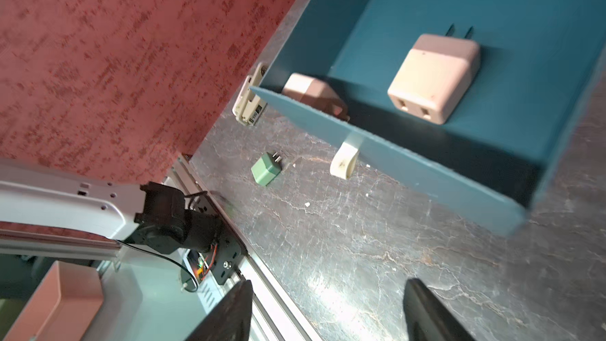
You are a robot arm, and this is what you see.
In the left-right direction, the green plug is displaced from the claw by 11.0cm to the left.
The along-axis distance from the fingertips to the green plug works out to 30.6cm.
